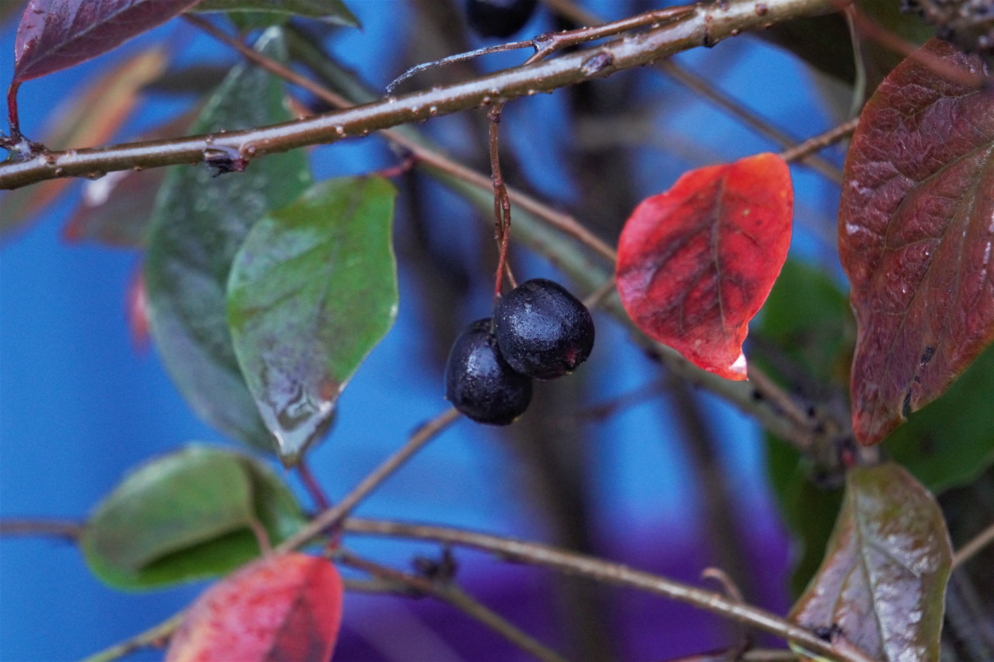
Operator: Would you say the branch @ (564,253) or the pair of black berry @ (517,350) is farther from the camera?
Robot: The branch is further away.
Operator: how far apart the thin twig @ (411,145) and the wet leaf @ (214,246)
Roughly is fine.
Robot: Somewhere around 3 cm.
